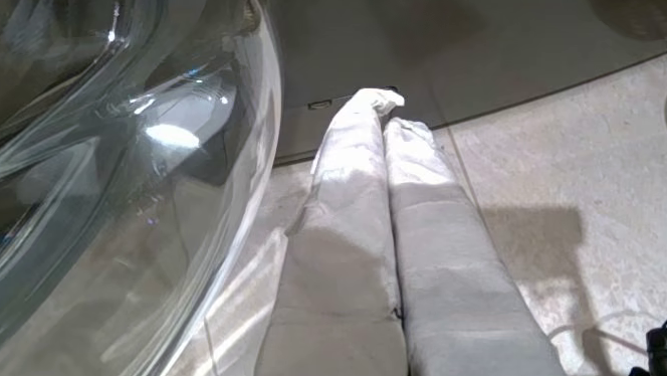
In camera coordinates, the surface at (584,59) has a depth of 29.8 inches.
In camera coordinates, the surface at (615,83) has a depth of 33.0 inches.
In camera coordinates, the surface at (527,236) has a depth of 29.9 inches.
